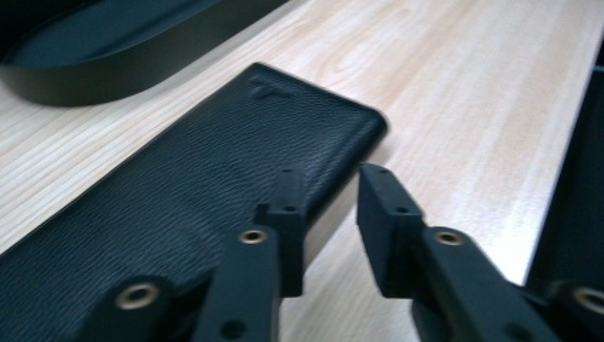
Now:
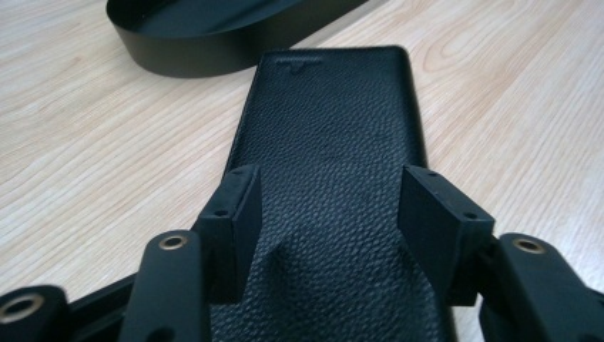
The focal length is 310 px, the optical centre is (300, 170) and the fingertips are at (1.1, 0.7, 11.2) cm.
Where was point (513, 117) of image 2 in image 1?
[396, 132]
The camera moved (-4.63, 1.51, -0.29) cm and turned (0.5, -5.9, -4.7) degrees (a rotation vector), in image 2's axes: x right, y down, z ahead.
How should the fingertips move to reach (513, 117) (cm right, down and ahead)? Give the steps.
In image 1: (396, 132)
Lens distortion: small
With the camera's turn undone = (396, 132) rotated by (-0.5, 5.9, 4.7) degrees = (435, 143)
Disparity in x = 435 − 513 = -78 px
Pixels from centre = 435 − 300 = 135 px
Depth = (focal length × move right − pixels from centre × move ahead) ÷ disparity = (310 × (-4.63) − 135 × (-0.29)) ÷ (-78) = (-1435.3 − (-39.15)) ÷ (-78) = -1396.15 ÷ (-78) = 17.9 cm
Right of the camera ≈ 12.5 cm
Down from the camera ≈ -3.1 cm
From the fingertips = (right, down, depth) − fingertips = (12.5, -3.1, 17.9) − (1.1, 0.7, 11.2) = (11.4, -3.8, 6.7) cm
Would the fingertips close on that exact spot? no
